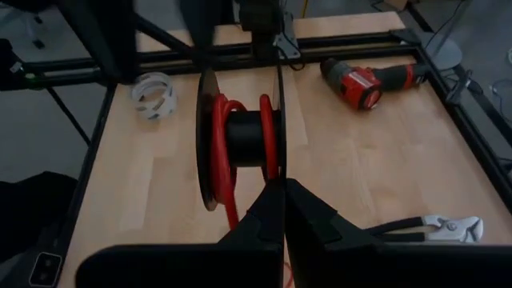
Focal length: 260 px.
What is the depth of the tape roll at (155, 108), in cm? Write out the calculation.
True size ~ 10.7 cm
Edges: (145, 73), (161, 118)
Apparent size = sqrt((161 - 145)**2 + (118 - 73)**2) = 48 px
Depth = focal length * true size / apparent size = 260 * 10.7 / 48 = 58.0 cm
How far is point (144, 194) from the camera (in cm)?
46.4
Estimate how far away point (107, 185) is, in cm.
47.7
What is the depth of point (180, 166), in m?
0.49
